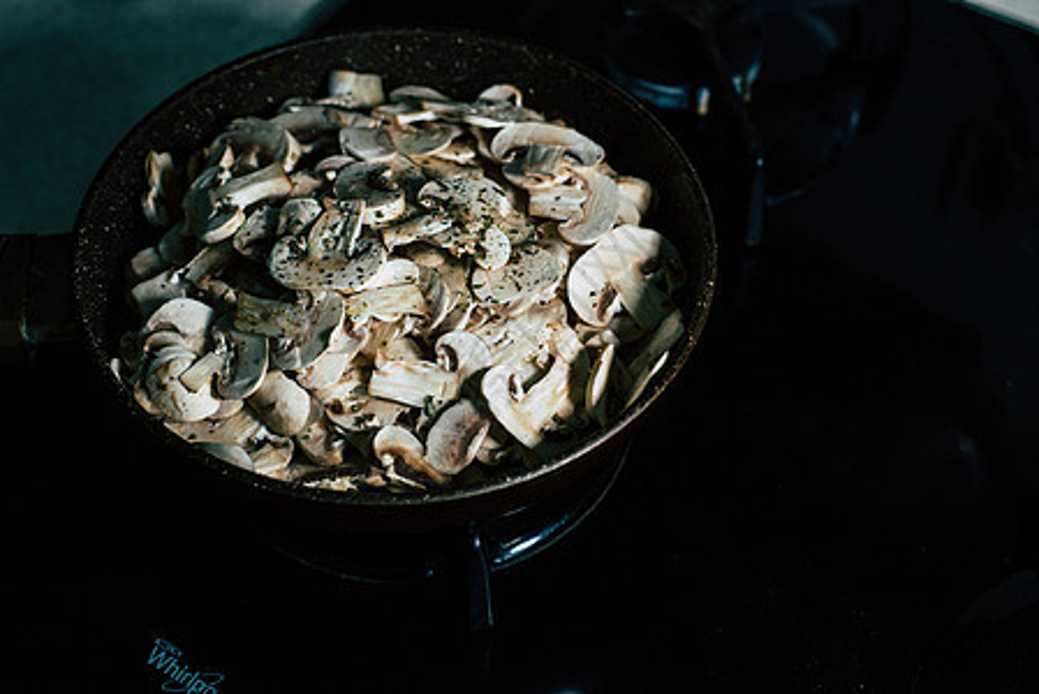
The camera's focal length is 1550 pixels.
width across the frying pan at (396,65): 29.6 cm
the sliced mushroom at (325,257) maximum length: 5.0 cm
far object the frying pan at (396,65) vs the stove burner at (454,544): the frying pan
